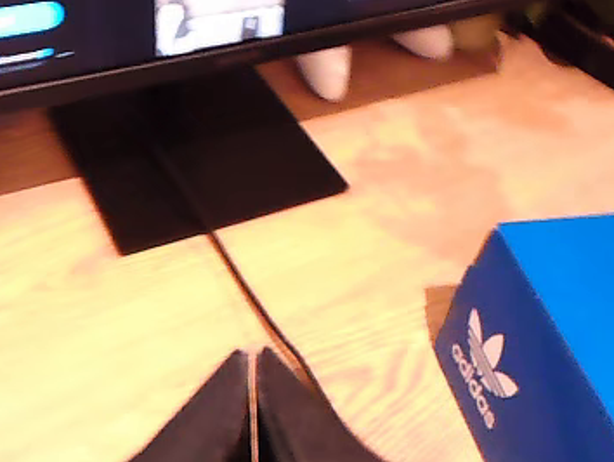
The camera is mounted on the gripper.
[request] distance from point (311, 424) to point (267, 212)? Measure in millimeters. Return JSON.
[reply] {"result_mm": 465}
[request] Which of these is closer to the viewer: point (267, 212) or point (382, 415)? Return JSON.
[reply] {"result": "point (382, 415)"}
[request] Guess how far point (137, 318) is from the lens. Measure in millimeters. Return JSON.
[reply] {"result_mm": 485}
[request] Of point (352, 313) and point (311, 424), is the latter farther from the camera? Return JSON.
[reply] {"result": false}
